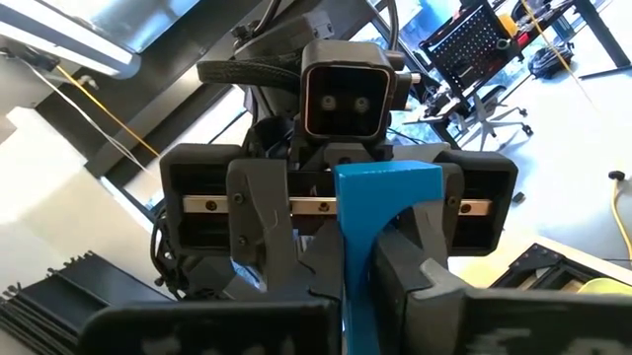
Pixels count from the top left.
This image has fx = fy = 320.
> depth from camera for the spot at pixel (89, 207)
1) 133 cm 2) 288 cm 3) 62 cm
2) 288 cm
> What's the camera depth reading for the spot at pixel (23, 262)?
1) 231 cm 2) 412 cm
1) 231 cm
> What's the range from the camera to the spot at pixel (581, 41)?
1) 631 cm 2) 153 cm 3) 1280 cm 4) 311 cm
4) 311 cm
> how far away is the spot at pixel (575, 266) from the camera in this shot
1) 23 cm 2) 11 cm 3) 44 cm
3) 44 cm
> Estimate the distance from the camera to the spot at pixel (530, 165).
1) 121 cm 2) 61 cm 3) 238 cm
3) 238 cm
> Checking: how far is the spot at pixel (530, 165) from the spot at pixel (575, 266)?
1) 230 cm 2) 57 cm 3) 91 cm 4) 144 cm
1) 230 cm
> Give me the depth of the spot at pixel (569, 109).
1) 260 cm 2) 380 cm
1) 260 cm
